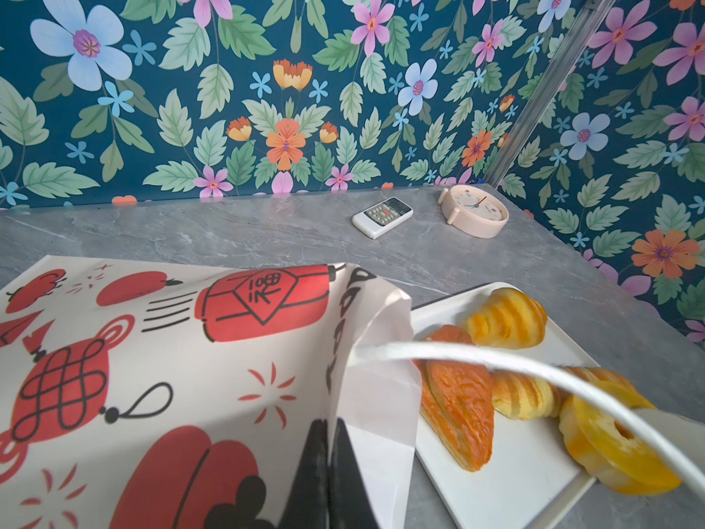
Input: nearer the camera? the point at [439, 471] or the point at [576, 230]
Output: The point at [439, 471].
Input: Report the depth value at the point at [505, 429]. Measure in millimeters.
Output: 325 mm.
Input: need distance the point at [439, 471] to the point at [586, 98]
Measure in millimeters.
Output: 762 mm.
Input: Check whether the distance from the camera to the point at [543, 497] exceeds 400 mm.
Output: No.
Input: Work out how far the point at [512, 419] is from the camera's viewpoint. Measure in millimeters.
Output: 336 mm.
